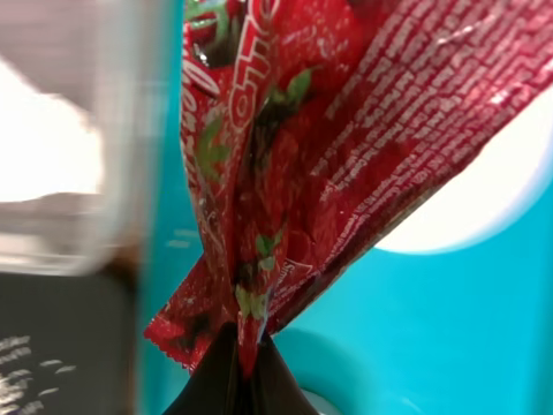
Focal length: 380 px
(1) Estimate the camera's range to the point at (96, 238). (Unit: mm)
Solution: 263 millimeters
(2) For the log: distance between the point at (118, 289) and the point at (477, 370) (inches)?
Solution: 10.8 inches
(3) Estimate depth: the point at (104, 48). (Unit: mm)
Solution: 253 millimeters
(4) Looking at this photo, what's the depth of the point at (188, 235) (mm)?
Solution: 267 millimeters
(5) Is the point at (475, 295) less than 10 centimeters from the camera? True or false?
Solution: False
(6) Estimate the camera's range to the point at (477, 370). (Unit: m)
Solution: 0.289 meters
